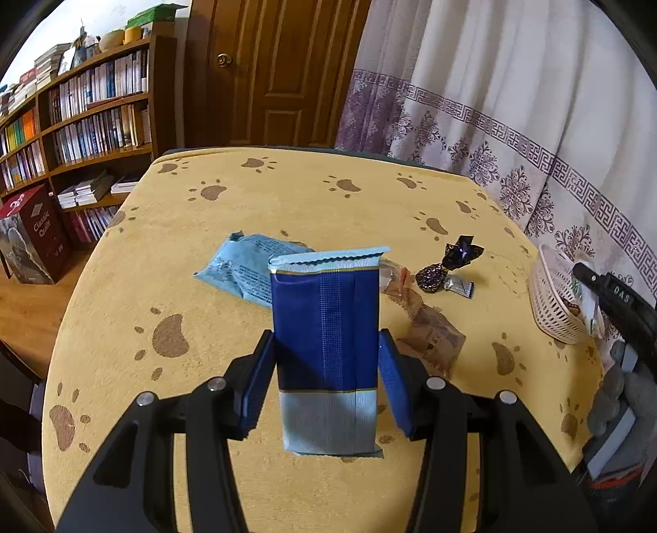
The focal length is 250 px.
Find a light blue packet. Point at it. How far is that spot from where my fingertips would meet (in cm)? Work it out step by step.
Where the fingertips would meet: pixel (326, 336), depth ≈ 13.1 cm
Light blue packet: pixel (242, 266), depth ≈ 22.0 cm
Ahead = object depth − fingertip depth = 22.0 − 13.1 = 8.9 cm
Right of the fingertips ≈ -7.6 cm
Down from the fingertips ≈ -3.9 cm
Distance = √(ahead² + right² + down²) = √(8.9² + (-7.6)² + (-3.9)²) = 12.3 cm
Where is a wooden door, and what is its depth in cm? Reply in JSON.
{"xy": [266, 73], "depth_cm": 89.8}
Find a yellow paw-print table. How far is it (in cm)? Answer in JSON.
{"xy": [246, 197], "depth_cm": 34.9}
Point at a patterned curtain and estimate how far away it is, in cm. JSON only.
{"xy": [492, 123], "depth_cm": 48.2}
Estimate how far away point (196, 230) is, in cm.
28.7
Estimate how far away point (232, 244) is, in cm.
22.5
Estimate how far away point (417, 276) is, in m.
0.293
